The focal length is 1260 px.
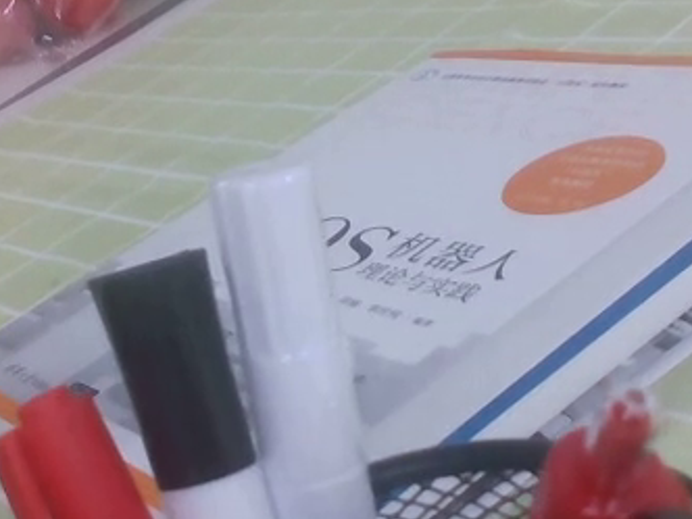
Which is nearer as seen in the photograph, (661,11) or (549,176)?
(549,176)

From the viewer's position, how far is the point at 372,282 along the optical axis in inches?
15.41

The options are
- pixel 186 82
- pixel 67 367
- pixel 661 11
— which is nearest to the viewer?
pixel 67 367

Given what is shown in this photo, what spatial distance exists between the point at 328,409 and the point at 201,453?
18 mm

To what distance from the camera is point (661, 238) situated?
0.379m

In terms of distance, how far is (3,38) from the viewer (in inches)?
40.61

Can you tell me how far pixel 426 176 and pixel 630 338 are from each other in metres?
0.111

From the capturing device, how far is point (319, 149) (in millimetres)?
508

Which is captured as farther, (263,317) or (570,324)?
(570,324)

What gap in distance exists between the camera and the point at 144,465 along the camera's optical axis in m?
0.331

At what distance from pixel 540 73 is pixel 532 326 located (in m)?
0.176

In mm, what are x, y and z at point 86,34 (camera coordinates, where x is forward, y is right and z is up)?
(1025, -209, 181)

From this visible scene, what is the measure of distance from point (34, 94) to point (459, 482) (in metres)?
0.756

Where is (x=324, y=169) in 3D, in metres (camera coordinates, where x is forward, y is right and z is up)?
(0.486, -0.008, 0.034)

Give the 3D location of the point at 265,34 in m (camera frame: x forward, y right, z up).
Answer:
(0.831, -0.052, 0.146)

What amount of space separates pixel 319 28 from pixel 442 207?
0.405 metres

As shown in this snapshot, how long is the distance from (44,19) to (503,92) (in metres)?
0.634

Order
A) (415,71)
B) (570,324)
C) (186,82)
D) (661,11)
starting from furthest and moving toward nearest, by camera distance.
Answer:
(186,82), (661,11), (415,71), (570,324)

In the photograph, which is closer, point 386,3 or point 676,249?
point 676,249

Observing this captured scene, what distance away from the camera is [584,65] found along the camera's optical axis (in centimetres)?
49.4

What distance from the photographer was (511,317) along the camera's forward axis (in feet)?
1.141

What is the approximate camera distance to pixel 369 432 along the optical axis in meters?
0.322

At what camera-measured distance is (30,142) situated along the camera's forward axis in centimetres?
78.6
